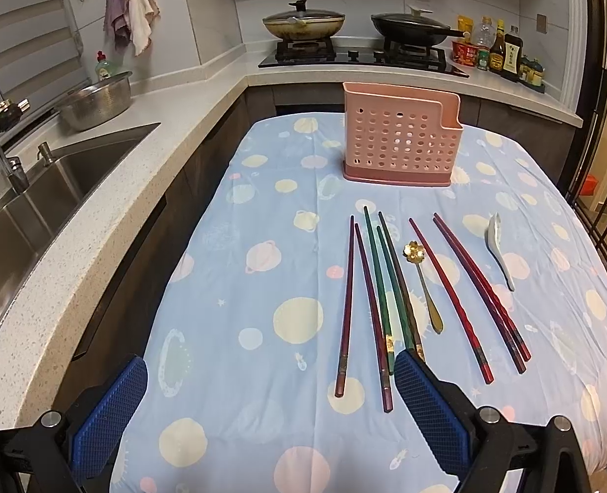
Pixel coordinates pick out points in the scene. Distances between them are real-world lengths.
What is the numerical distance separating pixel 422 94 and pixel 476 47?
108.2cm

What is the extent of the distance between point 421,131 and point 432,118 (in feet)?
0.086

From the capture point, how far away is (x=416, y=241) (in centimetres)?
35.7

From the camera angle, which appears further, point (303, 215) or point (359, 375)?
point (303, 215)

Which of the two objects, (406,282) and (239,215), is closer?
(406,282)

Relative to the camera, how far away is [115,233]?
32.5 cm

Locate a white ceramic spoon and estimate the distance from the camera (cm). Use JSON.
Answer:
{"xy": [495, 235], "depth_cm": 36.3}

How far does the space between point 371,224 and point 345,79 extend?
66.0 cm

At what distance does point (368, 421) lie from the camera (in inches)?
8.75

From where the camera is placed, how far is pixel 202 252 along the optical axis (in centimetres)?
37.0

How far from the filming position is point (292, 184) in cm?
46.2

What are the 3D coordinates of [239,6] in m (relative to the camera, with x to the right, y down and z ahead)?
(-0.256, -1.154, 1.085)

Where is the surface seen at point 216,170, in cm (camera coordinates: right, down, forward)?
(-20.3, -18.2, 68.4)

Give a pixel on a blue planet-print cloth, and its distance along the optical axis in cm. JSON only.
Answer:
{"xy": [258, 290], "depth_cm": 32.6}

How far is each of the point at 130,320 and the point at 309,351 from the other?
10.03 inches

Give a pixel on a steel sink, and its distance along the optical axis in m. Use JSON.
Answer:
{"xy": [35, 235], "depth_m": 0.553}

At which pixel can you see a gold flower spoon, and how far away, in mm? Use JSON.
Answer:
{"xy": [422, 284], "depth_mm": 323}

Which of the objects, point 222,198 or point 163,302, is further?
point 222,198

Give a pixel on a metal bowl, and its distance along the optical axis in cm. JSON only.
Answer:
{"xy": [95, 102], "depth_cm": 63.9}

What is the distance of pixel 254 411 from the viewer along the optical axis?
9.11 inches

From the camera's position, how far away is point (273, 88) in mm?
880

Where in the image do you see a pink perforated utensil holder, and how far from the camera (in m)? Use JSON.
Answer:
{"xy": [400, 141], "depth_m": 0.411}

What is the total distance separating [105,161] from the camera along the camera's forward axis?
23.88 inches
